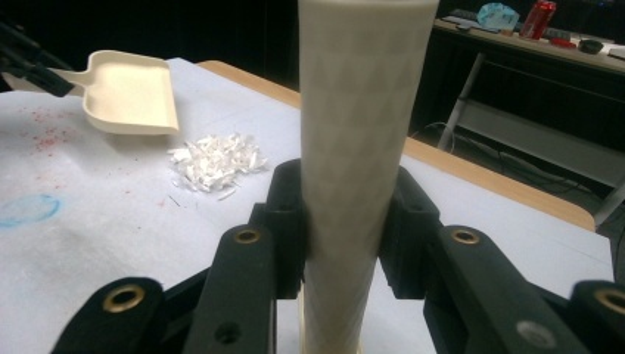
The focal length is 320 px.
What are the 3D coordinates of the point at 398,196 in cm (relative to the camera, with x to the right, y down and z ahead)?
(2.2, 0.5, 8.1)

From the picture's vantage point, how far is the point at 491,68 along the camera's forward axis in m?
1.473

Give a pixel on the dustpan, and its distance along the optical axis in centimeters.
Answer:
(127, 92), 43.9 centimeters

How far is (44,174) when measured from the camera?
0.352 metres

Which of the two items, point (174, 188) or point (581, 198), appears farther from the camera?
point (581, 198)

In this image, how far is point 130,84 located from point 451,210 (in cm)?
46.9

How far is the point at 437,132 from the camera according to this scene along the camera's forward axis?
1.808 metres

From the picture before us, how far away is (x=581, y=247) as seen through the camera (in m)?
0.366

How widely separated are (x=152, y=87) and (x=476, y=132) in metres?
1.566

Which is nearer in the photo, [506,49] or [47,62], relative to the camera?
[47,62]

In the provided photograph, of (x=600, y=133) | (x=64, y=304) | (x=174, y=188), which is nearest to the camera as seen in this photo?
(x=64, y=304)

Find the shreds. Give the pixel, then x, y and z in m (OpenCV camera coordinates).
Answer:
(215, 164), at (-0.121, -0.015, 0.404)

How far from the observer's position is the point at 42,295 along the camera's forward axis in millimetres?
245

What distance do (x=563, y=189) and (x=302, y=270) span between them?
7.148 ft

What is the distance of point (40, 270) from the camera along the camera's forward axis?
0.261m

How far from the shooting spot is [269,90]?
2.174 feet

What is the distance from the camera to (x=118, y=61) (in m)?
0.472

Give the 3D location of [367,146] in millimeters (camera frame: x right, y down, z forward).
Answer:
(12, -6, 67)

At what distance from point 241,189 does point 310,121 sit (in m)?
0.318
